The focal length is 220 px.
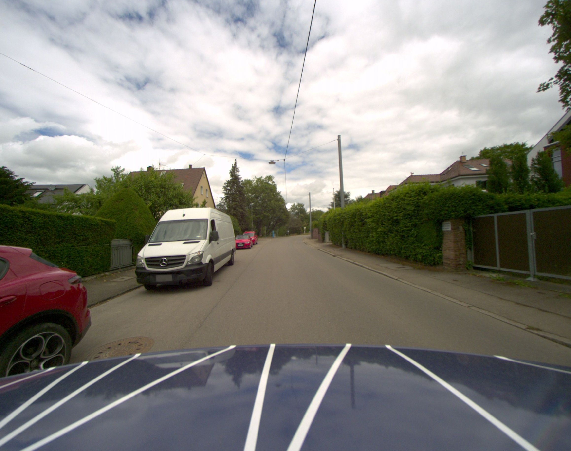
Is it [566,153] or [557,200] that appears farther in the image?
[557,200]

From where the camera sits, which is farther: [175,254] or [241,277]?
[241,277]

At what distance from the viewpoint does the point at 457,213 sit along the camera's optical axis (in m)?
7.26

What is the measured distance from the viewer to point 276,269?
395 inches

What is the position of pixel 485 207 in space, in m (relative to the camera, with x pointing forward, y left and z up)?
(7.26, -6.08, 0.55)

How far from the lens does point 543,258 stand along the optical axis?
18.2ft

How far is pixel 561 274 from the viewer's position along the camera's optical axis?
5.24m

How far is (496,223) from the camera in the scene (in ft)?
21.8

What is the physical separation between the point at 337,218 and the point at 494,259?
11644mm

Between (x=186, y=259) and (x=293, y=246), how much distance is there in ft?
66.7

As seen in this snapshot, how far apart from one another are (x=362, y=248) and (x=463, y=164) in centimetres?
2986

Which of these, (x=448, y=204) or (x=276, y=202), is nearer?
(x=448, y=204)

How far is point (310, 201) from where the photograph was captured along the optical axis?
44.7 metres

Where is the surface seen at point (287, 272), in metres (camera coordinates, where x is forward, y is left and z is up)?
(9.33, -0.06, -1.95)

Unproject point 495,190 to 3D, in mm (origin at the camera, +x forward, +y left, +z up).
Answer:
(9746, -8512, 1419)

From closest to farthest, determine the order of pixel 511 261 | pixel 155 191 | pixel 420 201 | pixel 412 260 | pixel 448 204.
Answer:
1. pixel 511 261
2. pixel 448 204
3. pixel 420 201
4. pixel 412 260
5. pixel 155 191

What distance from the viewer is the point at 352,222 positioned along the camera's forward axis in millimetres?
15297

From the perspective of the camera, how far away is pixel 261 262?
12319 mm

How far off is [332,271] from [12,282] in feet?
29.4

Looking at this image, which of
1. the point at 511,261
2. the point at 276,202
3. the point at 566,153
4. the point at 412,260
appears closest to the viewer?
the point at 566,153

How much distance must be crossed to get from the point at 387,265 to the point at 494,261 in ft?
13.0

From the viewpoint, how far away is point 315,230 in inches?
1571

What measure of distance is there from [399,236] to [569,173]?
2025 centimetres
